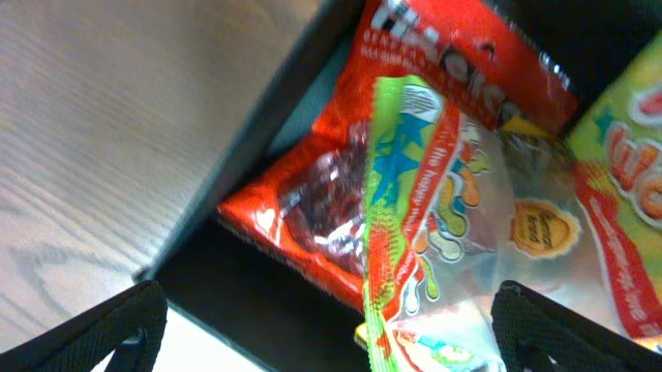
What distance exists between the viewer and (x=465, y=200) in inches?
4.51

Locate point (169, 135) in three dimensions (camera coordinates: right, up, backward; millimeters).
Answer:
(-95, 29, -200)

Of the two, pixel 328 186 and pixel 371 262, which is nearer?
pixel 371 262

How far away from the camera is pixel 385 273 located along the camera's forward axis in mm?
116

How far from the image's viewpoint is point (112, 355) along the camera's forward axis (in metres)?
0.082

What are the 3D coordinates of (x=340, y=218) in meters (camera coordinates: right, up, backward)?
(0.006, -0.016, -0.156)

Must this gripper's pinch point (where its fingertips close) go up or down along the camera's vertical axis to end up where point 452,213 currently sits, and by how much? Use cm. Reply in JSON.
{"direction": "up", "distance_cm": 2.5}

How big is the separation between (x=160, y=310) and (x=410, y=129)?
9.6cm

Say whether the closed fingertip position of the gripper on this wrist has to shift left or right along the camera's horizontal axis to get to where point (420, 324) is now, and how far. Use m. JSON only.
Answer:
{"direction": "right", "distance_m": 0.032}

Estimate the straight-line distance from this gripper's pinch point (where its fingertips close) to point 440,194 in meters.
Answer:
0.054

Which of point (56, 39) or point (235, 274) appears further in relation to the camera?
point (56, 39)

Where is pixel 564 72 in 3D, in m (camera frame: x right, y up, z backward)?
(0.107, 0.051, -0.150)

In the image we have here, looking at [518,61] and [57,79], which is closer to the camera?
[518,61]

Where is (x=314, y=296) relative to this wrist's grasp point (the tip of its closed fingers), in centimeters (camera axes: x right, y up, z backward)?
(-0.7, -2.5, -8.5)

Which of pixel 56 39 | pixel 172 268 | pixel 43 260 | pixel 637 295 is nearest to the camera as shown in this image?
pixel 637 295

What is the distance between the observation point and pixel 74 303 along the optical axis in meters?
0.233

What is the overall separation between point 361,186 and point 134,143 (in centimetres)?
14.4

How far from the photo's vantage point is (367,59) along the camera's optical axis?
0.151 metres

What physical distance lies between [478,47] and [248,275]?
15.2cm

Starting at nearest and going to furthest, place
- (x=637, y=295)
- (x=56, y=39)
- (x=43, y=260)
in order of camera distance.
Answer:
1. (x=637, y=295)
2. (x=56, y=39)
3. (x=43, y=260)

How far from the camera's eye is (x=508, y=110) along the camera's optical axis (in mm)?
154

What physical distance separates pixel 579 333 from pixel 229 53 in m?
0.190

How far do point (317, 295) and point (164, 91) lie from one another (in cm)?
14.5

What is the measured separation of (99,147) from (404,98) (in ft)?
0.620

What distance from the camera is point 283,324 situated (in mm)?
159

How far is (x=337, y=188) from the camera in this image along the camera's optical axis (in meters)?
0.155

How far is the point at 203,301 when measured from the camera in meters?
0.143
